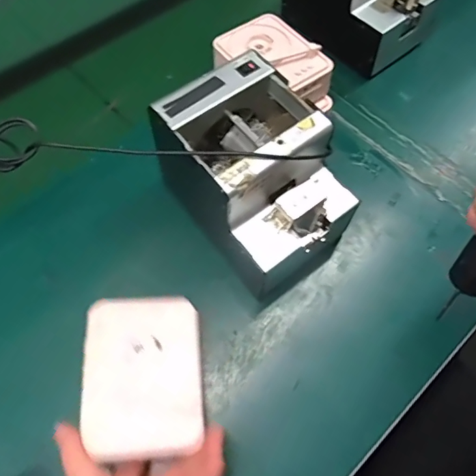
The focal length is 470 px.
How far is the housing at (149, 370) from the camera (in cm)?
40.1
